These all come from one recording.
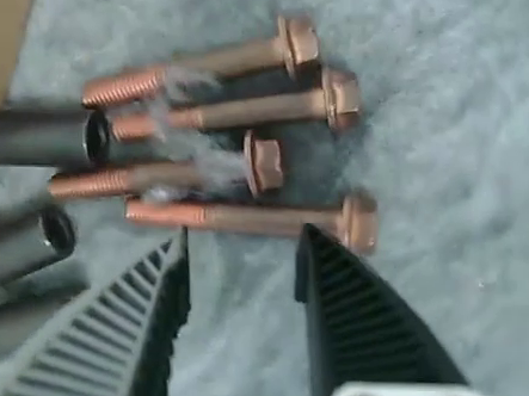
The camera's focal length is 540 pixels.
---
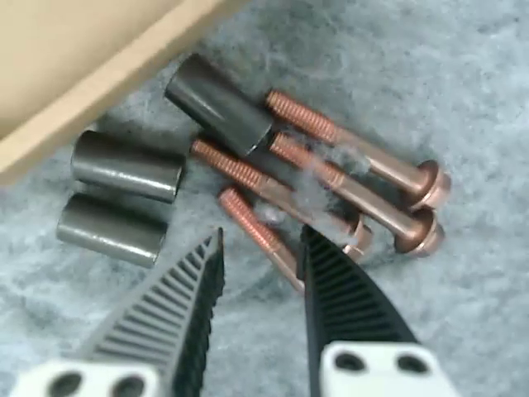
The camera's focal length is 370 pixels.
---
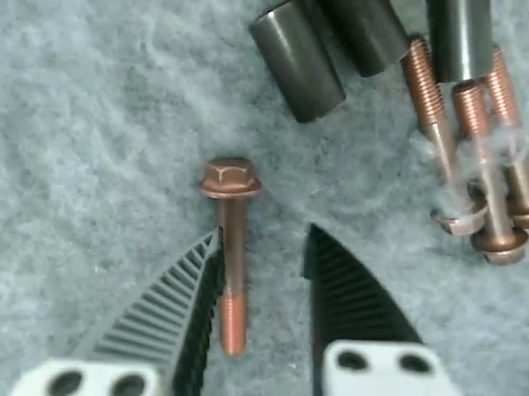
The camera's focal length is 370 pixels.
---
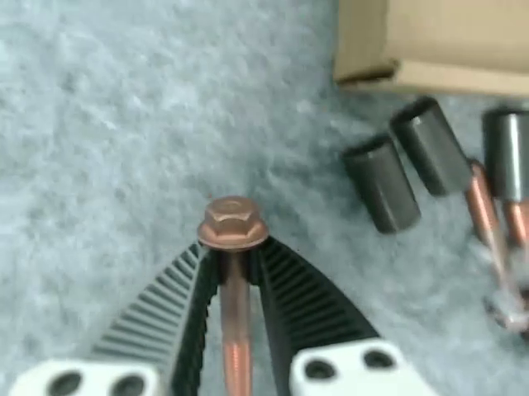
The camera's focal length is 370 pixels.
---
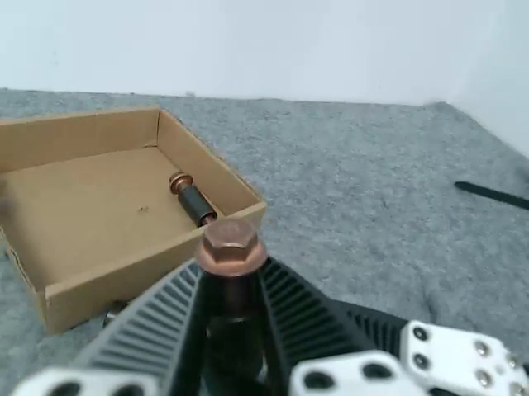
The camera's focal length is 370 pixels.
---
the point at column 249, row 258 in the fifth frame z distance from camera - 11.2 centimeters
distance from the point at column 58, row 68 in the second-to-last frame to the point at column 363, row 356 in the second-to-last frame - 11.5 centimeters
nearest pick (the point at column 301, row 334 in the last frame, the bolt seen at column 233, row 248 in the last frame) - the point at column 301, row 334 in the last frame
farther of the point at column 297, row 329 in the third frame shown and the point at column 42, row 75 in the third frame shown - the point at column 297, row 329 in the third frame shown
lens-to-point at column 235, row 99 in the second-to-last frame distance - 12.3 centimeters
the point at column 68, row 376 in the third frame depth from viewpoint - 7.1 centimeters
